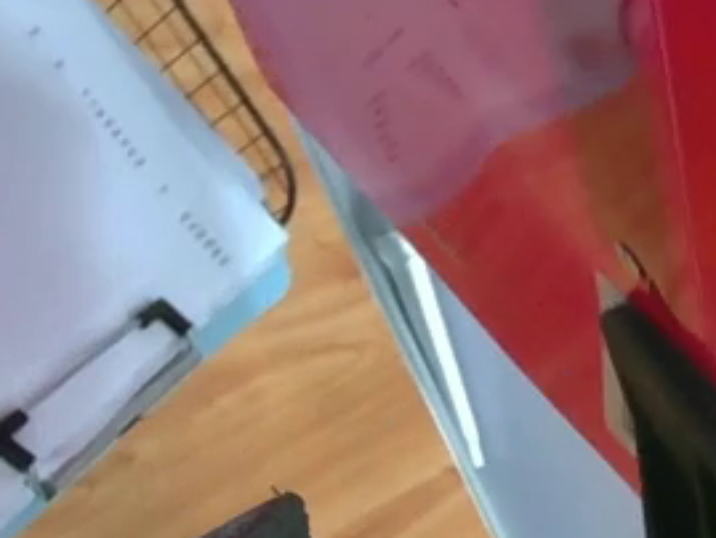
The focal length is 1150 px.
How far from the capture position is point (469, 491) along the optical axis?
879mm

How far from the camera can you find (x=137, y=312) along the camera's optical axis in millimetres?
442

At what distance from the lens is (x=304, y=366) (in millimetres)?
813

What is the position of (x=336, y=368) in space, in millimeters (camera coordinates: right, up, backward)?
(-12, -71, -832)

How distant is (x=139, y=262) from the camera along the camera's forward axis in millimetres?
454

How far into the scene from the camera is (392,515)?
0.814m

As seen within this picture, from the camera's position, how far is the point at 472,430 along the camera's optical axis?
0.941 metres

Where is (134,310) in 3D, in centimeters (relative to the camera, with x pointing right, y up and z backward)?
(-7.6, -1.6, -44.1)

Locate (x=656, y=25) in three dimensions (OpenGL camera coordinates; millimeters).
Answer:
(45, 37, -174)

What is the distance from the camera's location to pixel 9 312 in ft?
1.321

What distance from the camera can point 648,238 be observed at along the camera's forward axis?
0.707 ft

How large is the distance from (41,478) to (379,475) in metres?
0.461

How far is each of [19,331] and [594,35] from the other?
0.862 feet

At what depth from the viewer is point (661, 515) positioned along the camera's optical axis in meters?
0.252
